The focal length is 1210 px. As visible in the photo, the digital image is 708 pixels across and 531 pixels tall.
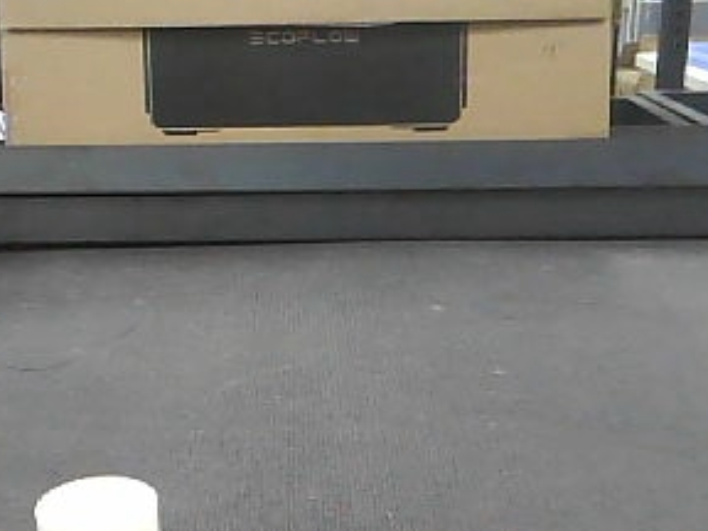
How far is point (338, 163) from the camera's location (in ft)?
3.02

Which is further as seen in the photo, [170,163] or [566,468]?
[170,163]

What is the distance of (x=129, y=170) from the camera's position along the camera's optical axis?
91.0 centimetres

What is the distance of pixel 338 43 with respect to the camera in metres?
0.93

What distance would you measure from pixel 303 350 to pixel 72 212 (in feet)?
0.98

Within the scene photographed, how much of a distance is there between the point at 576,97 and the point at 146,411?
476 millimetres

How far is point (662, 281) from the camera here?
845mm

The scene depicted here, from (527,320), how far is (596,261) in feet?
0.49

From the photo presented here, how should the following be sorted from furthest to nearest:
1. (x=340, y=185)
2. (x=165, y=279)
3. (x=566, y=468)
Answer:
(x=340, y=185), (x=165, y=279), (x=566, y=468)

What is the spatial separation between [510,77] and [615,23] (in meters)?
0.14

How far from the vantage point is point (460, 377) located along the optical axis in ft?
2.19

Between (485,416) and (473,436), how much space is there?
27mm

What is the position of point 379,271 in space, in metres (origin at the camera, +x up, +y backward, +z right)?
(-0.005, -0.867, 0.018)

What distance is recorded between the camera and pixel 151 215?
0.93 metres

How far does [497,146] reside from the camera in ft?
3.04

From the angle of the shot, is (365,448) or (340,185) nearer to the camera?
(365,448)

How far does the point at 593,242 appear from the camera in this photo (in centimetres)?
94.8

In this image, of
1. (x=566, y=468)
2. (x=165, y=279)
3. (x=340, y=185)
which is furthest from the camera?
(x=340, y=185)

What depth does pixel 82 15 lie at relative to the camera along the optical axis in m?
0.91

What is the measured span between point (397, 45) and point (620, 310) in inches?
11.04

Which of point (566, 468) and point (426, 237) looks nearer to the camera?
point (566, 468)

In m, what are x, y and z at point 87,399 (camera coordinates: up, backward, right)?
(-0.071, -0.631, -0.141)

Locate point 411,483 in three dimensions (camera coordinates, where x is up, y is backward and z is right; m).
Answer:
(-0.096, -0.540, 0.025)
